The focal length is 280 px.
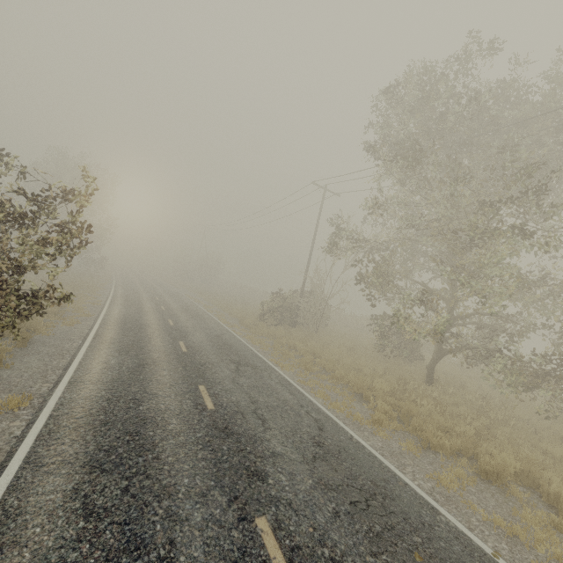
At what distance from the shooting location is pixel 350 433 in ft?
25.6

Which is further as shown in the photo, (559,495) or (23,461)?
(559,495)

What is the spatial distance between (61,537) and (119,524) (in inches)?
26.2

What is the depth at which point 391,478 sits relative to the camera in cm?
611

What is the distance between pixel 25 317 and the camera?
6.74 metres

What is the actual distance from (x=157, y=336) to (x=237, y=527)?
35.4 feet

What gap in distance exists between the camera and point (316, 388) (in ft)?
36.7

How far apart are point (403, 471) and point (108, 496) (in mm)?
6132

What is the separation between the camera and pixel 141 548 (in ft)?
12.1

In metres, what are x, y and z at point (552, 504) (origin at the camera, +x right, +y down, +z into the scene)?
(6.28, 5.18, 6.54)

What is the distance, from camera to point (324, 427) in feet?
25.4

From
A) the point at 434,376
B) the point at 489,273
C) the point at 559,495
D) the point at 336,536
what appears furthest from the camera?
the point at 434,376

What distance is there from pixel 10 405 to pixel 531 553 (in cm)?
1094

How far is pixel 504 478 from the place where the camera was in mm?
6879

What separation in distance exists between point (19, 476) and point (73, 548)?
1.89 meters

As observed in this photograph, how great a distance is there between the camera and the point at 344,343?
18969 millimetres

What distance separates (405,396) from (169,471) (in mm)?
9671

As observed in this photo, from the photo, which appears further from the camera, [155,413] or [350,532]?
[155,413]

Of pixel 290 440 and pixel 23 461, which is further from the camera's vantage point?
pixel 290 440

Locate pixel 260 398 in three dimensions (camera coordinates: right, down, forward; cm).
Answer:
(-64, 364, 873)

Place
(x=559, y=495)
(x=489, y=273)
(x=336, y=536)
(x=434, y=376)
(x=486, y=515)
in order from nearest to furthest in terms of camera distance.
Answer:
1. (x=336, y=536)
2. (x=486, y=515)
3. (x=559, y=495)
4. (x=489, y=273)
5. (x=434, y=376)

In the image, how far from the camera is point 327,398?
10133 millimetres
